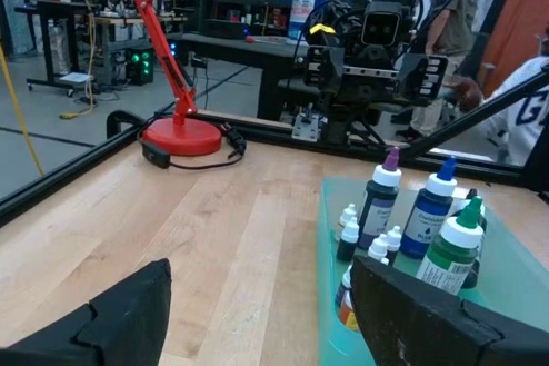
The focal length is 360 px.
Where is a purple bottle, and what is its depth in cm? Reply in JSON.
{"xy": [382, 187], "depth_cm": 36.2}
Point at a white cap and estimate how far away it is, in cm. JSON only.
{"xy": [378, 249], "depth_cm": 35.2}
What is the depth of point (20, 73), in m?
4.782
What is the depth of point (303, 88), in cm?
99.8
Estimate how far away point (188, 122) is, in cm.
71.1
